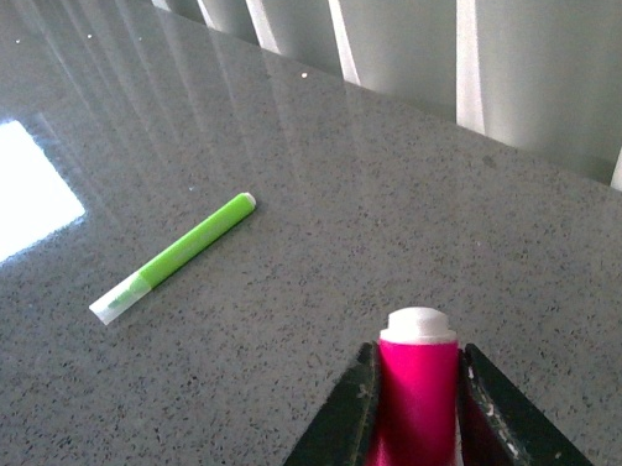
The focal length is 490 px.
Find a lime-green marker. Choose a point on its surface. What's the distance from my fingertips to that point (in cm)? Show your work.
Where the fingertips would meet: pixel (405, 357), depth ≈ 10.0 cm
Lime-green marker: pixel (197, 240), depth ≈ 34.6 cm
Forward = object depth − fingertip depth = 34.6 − 10.0 = 24.6 cm
Right of the fingertips ≈ -12.7 cm
Down from the fingertips ≈ -2.7 cm
Straight-line distance = √(forward² + right² + down²) = √(24.6² + (-12.7)² + (-2.7)²) = 27.8 cm
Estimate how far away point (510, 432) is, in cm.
7.1
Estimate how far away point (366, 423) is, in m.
0.076
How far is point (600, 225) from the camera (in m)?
0.319
